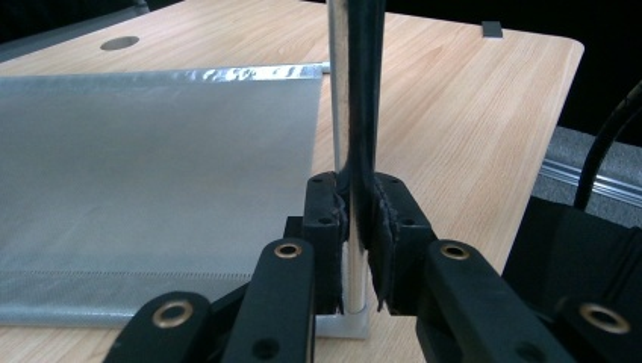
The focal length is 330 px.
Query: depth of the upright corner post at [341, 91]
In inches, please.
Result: approx. 2.8 inches
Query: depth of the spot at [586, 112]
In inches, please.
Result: approx. 43.3 inches
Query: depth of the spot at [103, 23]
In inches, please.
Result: approx. 57.0 inches
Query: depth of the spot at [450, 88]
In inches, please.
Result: approx. 11.9 inches
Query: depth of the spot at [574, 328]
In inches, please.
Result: approx. 2.1 inches
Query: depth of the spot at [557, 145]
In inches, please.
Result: approx. 47.7 inches
